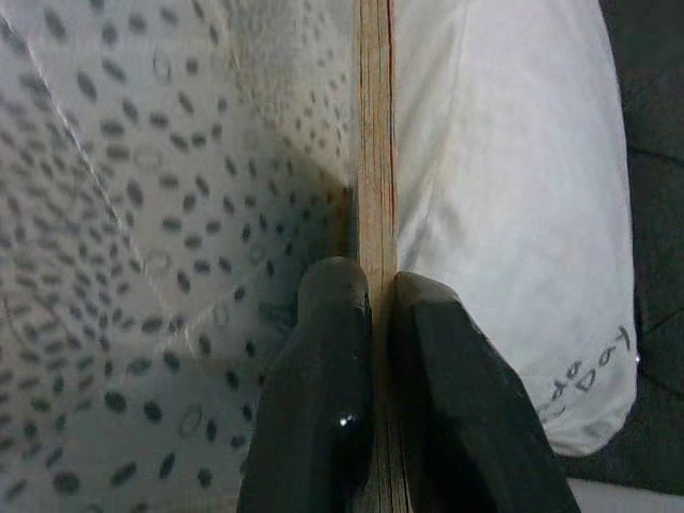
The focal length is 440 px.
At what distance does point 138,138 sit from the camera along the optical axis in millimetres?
143

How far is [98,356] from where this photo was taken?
12.5cm

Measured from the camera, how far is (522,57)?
0.274 meters

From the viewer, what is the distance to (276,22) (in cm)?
23.1

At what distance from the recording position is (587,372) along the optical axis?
0.290 m

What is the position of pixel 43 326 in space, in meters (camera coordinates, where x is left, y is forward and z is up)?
(0.081, 0.115, -0.019)

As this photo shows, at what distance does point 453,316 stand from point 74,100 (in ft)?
0.417

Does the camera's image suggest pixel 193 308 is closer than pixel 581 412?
Yes

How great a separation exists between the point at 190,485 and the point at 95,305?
69mm

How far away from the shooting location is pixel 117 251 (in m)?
0.133

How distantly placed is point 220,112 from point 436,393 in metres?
0.154

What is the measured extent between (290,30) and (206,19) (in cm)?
7.6

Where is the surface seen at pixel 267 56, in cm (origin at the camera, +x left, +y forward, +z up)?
(4.0, 21.8, 10.1)

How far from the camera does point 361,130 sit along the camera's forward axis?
4.30 inches

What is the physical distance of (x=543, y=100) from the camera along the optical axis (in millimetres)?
267

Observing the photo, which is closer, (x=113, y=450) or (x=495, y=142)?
(x=113, y=450)

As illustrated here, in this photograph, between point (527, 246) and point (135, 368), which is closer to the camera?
point (135, 368)

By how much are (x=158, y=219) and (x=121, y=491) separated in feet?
0.274

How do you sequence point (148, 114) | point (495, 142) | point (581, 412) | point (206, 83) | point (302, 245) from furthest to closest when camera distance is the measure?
point (581, 412)
point (495, 142)
point (302, 245)
point (206, 83)
point (148, 114)

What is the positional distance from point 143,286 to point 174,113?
64mm

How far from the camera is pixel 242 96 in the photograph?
0.190 meters

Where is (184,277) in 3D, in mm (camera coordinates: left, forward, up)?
(57, 152, -7)

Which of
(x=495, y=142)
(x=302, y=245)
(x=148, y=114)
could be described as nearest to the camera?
(x=148, y=114)
